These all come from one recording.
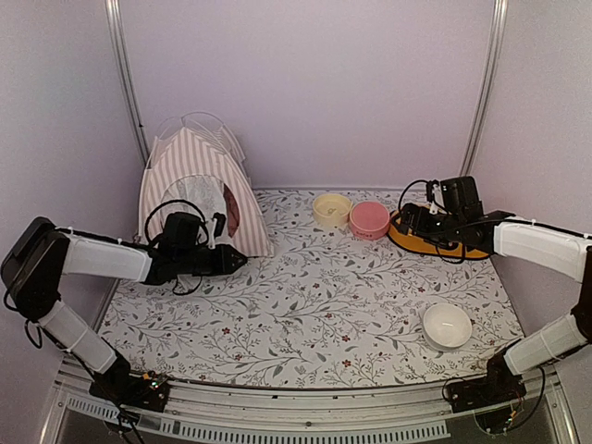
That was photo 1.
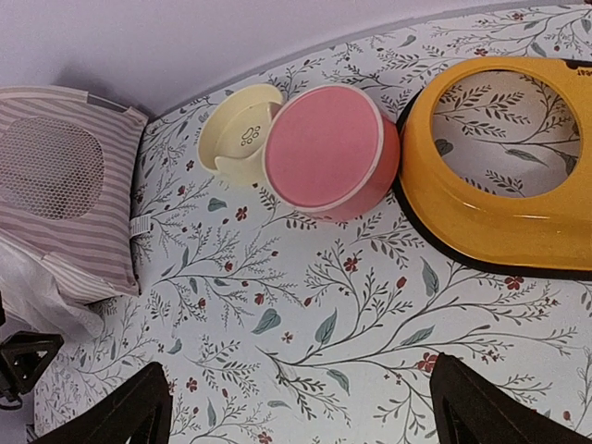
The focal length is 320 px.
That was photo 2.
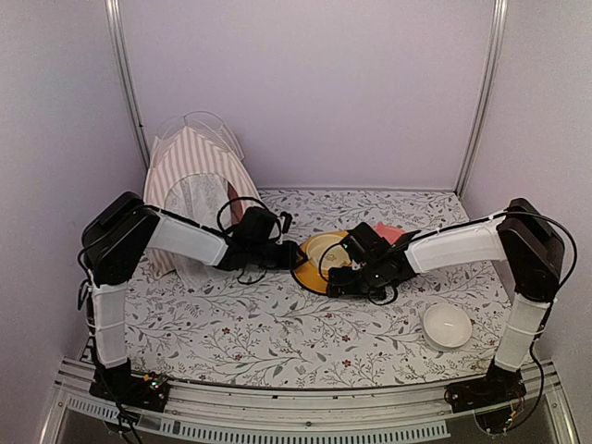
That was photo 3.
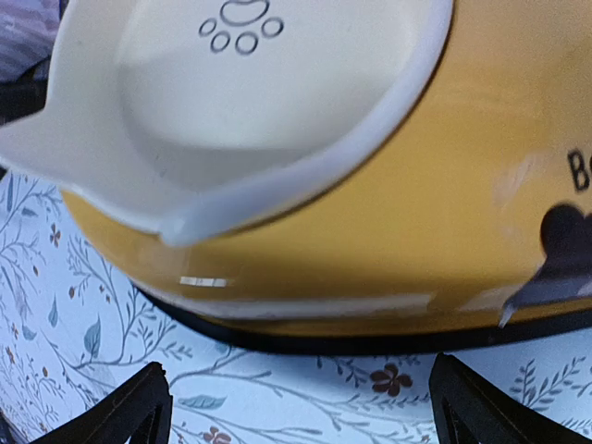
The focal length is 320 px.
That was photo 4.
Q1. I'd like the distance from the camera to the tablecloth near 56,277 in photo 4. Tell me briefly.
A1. 153 millimetres or so.

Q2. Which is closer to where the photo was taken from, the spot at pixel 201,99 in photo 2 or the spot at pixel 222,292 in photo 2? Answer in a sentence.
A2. The spot at pixel 222,292 in photo 2 is nearer the lens.

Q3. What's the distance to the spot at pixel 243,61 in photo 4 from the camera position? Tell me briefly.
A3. Maybe 87 millimetres.

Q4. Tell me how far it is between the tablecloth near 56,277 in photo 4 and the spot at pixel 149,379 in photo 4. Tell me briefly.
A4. Best guess: 126 millimetres.

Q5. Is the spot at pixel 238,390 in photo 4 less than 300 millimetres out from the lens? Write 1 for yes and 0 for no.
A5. 1

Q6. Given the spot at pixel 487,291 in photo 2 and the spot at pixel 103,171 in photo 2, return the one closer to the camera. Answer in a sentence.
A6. It looks like the spot at pixel 487,291 in photo 2 is nearer.

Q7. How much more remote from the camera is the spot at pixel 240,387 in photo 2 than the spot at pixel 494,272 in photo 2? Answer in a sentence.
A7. The gap is 66 millimetres.

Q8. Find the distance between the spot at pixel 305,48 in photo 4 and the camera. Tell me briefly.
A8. Approximately 82 millimetres.

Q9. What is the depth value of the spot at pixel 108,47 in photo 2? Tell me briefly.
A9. 401 millimetres, roughly.

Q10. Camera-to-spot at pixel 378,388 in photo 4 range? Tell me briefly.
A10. Approximately 101 millimetres.

